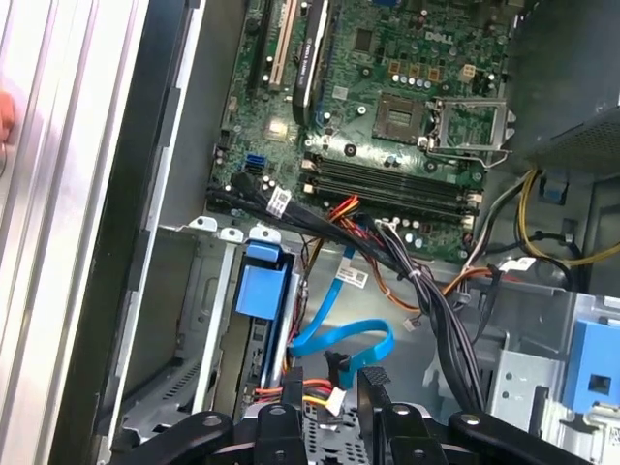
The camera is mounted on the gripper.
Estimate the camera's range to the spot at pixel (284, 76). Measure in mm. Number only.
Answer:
354
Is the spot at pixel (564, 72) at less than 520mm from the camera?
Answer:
Yes.
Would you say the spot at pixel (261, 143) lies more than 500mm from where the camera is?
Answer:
No.
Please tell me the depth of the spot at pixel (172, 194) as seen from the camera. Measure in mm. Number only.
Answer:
252
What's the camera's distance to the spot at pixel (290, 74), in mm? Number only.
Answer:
355
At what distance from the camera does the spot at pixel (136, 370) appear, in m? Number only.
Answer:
0.252
